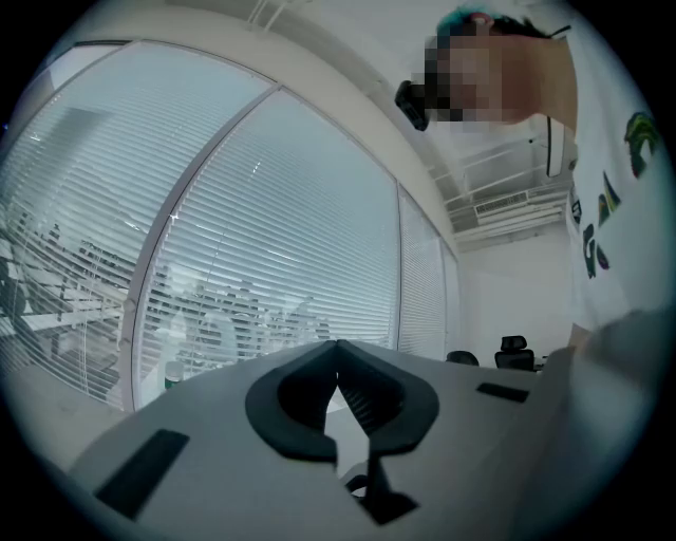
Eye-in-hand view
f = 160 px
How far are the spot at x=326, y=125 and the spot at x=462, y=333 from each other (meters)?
They're about 3.31 m apart.

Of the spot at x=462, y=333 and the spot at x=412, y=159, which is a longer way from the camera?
The spot at x=462, y=333.

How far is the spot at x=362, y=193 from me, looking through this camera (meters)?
Its depth is about 0.87 m.

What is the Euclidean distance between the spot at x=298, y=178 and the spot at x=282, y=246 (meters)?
Approximately 0.32 m.

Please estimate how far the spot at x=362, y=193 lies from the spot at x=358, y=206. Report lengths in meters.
Just about 0.12 m.

